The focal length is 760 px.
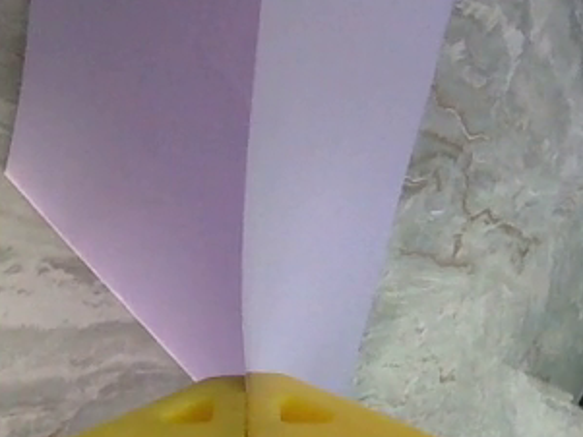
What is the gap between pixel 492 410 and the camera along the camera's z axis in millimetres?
301

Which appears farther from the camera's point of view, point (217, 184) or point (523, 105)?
point (523, 105)

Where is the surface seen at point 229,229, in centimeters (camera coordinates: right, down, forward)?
(-0.7, 0.1, 8.5)

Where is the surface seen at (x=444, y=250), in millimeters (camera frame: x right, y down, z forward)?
(42, 8, 216)

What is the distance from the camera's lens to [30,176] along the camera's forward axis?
0.328 feet

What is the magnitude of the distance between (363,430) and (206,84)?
0.039m

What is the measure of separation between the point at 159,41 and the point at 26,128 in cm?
2.7

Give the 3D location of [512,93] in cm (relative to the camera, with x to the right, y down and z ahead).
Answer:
(6.0, -3.4, 21.0)

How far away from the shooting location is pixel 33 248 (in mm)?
111

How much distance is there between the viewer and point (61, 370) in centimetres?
12.6

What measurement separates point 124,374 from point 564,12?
156 millimetres

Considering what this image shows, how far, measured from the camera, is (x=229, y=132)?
0.081 metres

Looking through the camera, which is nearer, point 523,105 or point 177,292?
point 177,292

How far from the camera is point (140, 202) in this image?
0.296 ft

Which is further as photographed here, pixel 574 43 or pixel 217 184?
pixel 574 43

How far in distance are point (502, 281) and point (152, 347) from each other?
0.492 ft

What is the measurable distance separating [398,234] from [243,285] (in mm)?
109

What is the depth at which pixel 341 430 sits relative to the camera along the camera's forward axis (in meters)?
0.078

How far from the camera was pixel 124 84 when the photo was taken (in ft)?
0.285

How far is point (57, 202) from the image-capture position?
9.7 cm

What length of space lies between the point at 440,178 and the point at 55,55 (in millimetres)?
126
